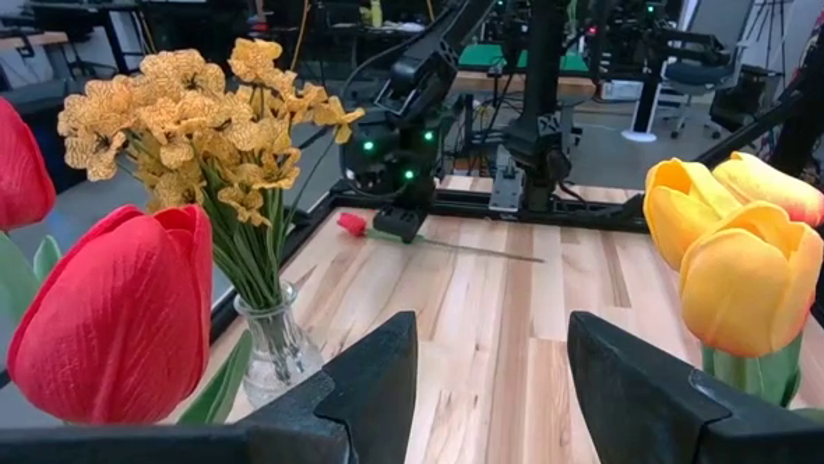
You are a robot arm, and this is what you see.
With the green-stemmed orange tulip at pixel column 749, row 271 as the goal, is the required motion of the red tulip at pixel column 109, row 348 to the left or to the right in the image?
right
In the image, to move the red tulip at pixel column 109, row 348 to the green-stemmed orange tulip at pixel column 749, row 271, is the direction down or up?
up
